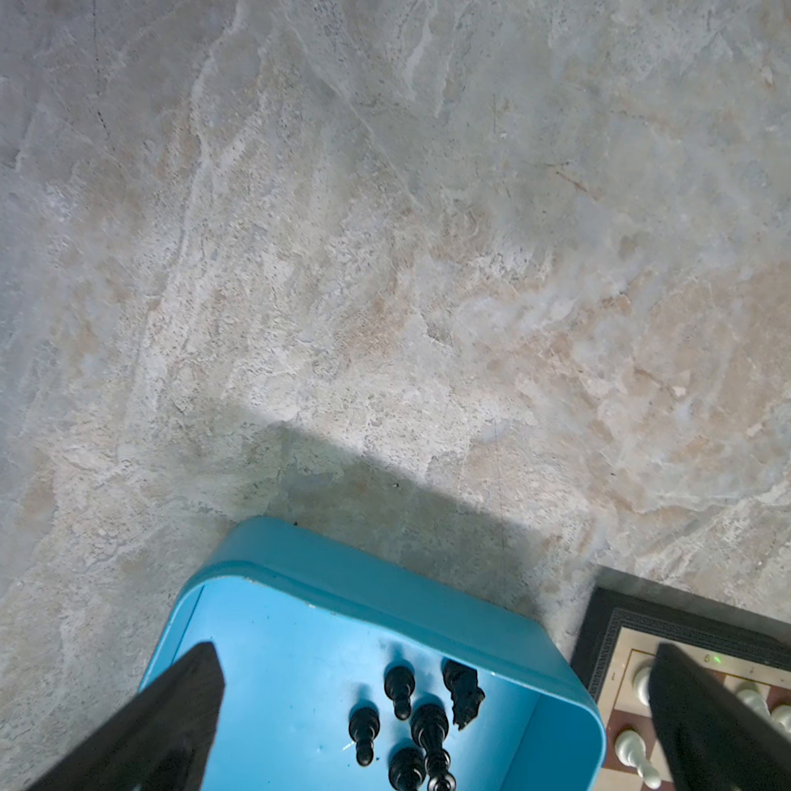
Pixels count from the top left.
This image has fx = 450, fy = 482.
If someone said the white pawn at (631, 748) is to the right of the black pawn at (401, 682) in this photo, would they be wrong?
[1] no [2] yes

1

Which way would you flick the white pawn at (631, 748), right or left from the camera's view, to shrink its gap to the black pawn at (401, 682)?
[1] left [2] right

1

